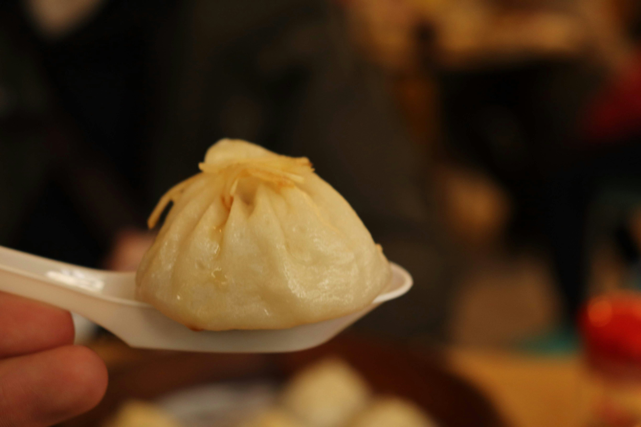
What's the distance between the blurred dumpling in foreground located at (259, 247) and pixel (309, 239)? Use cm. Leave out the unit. 1.1
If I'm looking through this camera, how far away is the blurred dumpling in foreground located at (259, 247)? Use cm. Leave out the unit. 15.0
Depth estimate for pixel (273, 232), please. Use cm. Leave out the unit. 15.1
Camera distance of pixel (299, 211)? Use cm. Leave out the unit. 15.7
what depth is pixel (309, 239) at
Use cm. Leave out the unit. 15.3
